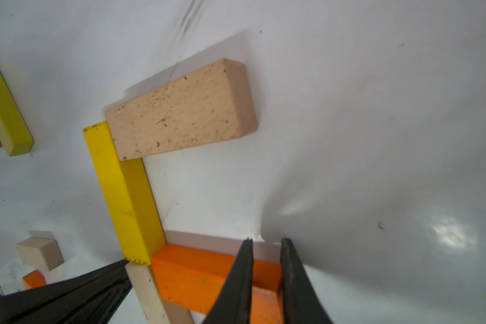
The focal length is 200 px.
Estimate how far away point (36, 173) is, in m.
0.209
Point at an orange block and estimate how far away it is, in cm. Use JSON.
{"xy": [190, 271], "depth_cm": 10.8}
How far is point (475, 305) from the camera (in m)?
0.070
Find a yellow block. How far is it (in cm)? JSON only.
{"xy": [122, 176], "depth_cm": 11.7}
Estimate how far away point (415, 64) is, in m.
0.062
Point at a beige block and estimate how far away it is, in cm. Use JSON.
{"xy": [196, 111], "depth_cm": 8.4}
